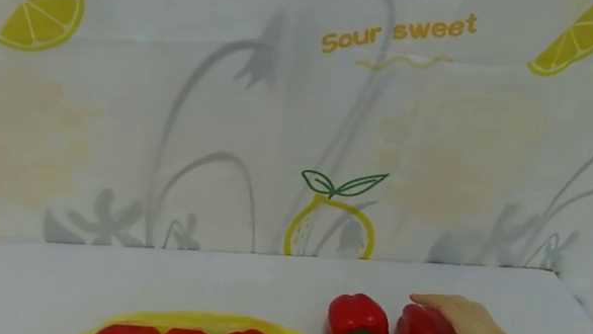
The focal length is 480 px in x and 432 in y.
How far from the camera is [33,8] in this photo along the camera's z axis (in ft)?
1.535

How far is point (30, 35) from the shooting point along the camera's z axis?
1.581ft

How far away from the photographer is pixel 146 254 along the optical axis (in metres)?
0.677

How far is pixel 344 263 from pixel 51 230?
0.435 metres

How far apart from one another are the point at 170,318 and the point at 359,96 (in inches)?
14.27

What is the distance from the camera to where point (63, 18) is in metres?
0.481

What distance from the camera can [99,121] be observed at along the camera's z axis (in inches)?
21.88

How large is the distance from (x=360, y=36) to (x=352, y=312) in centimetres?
35.0

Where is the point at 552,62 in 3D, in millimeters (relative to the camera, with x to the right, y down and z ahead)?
(284, -129, 589)

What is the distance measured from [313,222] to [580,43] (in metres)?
0.387

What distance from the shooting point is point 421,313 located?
1.877 ft

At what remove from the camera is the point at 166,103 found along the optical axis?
1.830 feet

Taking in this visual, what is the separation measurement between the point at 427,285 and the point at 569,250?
20.8cm

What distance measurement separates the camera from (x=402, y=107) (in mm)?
595

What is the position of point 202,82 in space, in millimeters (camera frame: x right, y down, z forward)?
(-110, -109, 552)

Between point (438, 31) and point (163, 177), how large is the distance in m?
0.376

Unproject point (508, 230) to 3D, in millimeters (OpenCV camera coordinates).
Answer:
(300, 102, 729)

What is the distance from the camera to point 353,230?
2.291 feet
